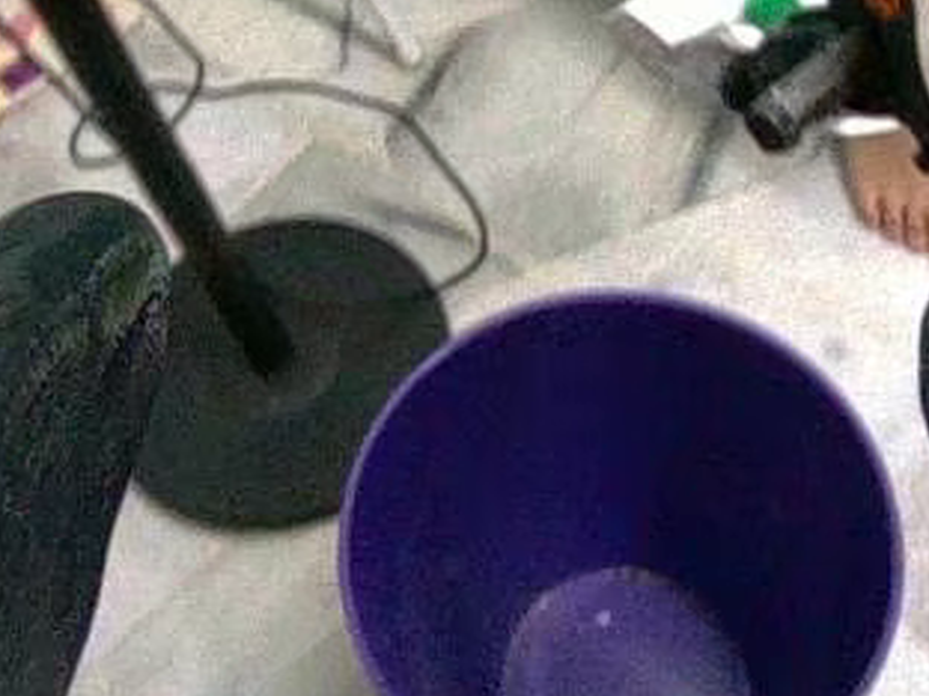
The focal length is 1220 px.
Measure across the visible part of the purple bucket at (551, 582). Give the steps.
Actual size ≈ 26.1 cm
Endpoints: (359, 646), (882, 472)
Apparent size = √((882 − 359)² + (646 − 472)²) = 551 px
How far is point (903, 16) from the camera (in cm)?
28.4
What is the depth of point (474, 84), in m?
1.124
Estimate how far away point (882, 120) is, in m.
0.310
